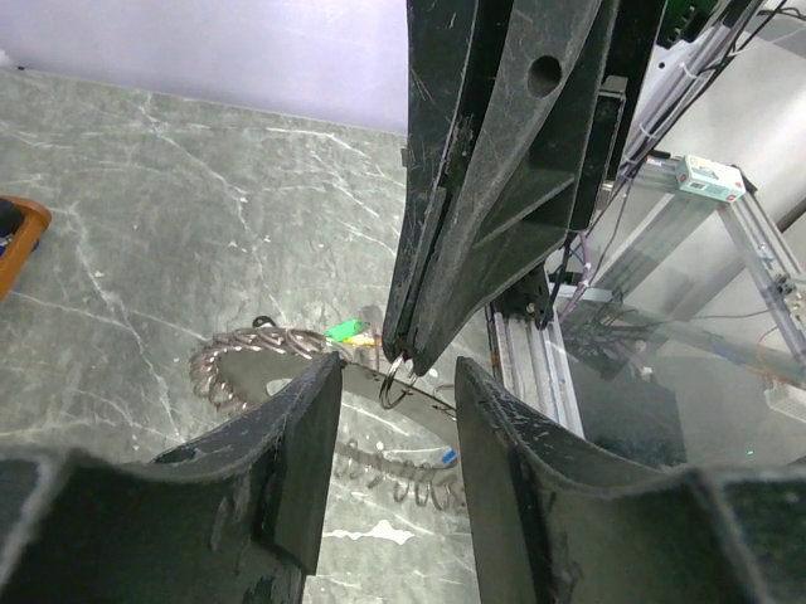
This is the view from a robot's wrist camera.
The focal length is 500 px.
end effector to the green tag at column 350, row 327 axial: 261 millimetres
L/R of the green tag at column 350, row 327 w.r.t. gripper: left
